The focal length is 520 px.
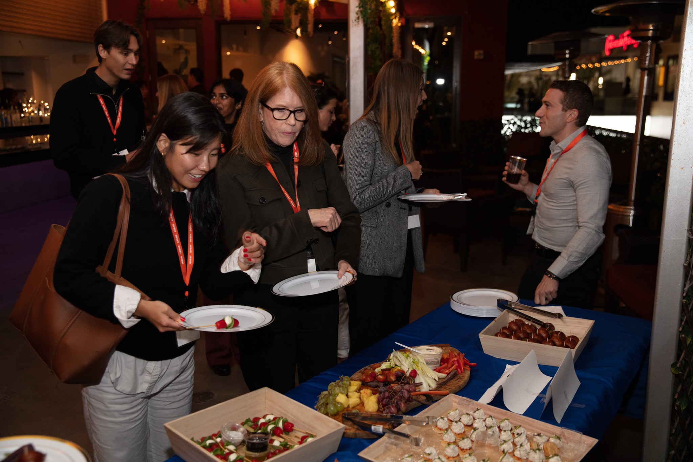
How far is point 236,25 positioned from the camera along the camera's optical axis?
33.2 feet

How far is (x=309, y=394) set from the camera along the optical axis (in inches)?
58.7

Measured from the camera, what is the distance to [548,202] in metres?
2.51

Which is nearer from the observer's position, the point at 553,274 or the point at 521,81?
the point at 553,274

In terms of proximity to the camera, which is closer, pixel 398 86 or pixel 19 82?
pixel 398 86

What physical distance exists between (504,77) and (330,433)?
9731 millimetres

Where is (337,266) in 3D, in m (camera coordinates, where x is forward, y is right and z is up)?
(2.04, -0.04, -0.14)

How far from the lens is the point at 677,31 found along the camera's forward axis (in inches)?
619

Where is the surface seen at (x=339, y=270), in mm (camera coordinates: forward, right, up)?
(1854, -23, -142)

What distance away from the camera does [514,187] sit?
2.66m

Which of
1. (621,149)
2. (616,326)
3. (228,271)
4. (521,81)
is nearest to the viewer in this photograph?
(228,271)

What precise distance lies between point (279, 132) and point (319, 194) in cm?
31

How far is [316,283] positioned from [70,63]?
1205 centimetres

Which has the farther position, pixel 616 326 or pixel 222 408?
pixel 616 326

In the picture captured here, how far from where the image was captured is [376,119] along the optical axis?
247 centimetres

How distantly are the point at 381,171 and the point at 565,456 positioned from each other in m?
1.53

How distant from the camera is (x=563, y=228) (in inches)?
97.0

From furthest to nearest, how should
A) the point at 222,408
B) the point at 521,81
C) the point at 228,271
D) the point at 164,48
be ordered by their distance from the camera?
the point at 521,81, the point at 164,48, the point at 228,271, the point at 222,408

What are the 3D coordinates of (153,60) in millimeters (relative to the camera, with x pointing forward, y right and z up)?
(9648, -3566, 3156)

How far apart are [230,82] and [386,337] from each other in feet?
7.76

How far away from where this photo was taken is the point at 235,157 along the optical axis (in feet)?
6.13

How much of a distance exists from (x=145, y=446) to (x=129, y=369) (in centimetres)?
28

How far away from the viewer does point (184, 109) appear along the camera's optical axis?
4.67 feet
